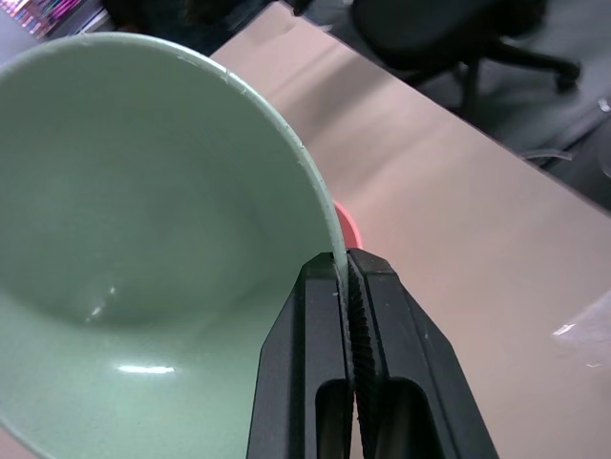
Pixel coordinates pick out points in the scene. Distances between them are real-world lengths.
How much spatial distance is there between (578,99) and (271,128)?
1.269 m

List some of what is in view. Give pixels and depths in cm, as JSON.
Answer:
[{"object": "green bowl", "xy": [142, 239], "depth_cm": 13.5}]

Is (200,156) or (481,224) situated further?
(481,224)

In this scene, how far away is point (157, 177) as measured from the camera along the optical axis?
12.1cm

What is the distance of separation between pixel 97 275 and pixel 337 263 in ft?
0.335

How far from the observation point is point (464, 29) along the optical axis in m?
0.808

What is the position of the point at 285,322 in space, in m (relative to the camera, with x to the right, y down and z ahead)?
(-0.004, 0.016, 0.068)

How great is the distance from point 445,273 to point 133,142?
20.1 centimetres

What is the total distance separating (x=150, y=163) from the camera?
119 millimetres

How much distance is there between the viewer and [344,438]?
0.062m

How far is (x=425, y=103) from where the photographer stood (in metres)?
0.319

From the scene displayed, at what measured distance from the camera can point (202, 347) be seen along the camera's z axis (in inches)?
5.32

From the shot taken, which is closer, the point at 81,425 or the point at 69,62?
the point at 69,62

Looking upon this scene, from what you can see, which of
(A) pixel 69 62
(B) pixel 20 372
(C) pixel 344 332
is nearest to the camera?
(C) pixel 344 332

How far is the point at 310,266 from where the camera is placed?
7.9cm

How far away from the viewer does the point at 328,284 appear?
0.074 m

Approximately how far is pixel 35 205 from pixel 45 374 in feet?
0.196

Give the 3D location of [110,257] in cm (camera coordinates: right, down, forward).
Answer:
(-7.2, 0.9, 13.8)
